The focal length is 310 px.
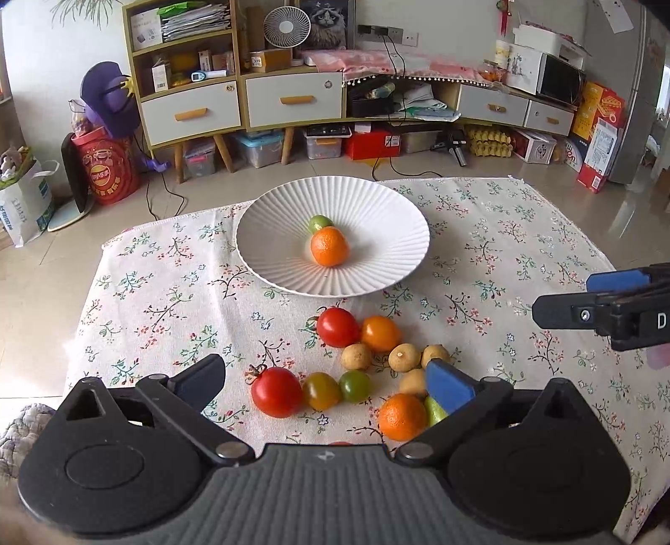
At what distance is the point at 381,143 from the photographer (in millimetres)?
1230

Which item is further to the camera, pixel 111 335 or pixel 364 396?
pixel 111 335

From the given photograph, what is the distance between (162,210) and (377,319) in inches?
40.00

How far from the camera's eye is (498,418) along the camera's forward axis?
0.239 feet

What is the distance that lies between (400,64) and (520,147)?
884 mm

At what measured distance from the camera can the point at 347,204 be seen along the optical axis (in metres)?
0.39

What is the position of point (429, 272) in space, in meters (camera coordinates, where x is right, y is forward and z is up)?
(0.105, 0.341, 0.001)

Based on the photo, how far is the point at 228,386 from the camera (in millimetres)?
240

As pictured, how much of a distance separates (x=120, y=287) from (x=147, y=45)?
3.155ft

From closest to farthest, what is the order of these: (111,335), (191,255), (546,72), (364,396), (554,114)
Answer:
(364,396) < (111,335) < (191,255) < (546,72) < (554,114)

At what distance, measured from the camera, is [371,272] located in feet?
1.00

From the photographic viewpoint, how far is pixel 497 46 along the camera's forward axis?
1179 millimetres

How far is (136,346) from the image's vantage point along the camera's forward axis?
260 mm

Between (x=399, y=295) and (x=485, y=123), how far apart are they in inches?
53.81

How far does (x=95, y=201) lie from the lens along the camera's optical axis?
41.46 inches

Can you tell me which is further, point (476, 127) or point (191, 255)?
point (476, 127)

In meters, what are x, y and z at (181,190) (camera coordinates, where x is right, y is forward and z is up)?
(-0.589, 1.080, 0.323)

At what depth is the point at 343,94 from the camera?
1.04 metres

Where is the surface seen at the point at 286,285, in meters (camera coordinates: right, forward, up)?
(-0.042, 0.271, -0.011)

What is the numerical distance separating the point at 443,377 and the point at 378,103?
3.962 ft

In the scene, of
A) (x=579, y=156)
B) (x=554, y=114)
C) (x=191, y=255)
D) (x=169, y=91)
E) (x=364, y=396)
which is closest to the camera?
(x=364, y=396)

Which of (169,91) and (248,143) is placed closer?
(169,91)

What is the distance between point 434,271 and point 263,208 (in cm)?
21.0
